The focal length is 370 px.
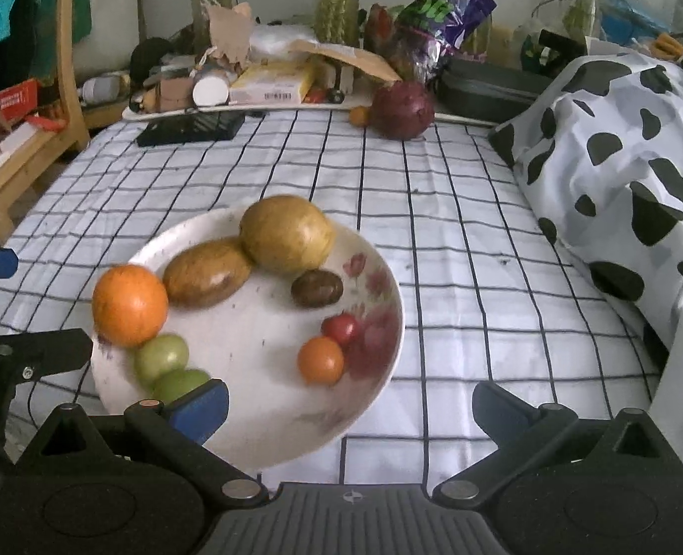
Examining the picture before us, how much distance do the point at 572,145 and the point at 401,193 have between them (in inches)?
7.81

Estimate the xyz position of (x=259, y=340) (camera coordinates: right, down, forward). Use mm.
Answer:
(-54, 41, 236)

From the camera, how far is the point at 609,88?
0.33 metres

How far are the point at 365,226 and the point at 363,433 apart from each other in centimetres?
18.1

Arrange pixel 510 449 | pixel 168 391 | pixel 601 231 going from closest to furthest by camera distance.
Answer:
1. pixel 510 449
2. pixel 168 391
3. pixel 601 231

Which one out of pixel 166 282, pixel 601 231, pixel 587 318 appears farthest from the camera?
pixel 601 231

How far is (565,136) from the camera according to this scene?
1.076ft

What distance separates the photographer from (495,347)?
0.24 meters

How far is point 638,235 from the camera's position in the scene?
0.794 ft

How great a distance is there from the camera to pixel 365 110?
1.465 ft

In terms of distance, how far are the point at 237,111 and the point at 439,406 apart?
45.5cm

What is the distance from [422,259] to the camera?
294mm

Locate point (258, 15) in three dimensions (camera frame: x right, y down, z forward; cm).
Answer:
(-25.7, -80.1, 90.9)

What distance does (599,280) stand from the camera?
27.2cm

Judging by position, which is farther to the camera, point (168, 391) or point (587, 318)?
point (587, 318)

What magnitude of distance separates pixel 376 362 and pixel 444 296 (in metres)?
0.09

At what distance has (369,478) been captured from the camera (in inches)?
7.16

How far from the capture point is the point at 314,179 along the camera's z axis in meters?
0.37

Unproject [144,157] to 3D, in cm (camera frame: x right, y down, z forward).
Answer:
(-25.3, -15.6, 41.4)

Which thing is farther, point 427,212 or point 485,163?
point 485,163

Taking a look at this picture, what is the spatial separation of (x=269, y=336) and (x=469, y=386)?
0.13 metres

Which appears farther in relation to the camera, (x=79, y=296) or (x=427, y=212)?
(x=427, y=212)

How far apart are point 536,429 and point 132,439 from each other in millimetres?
96
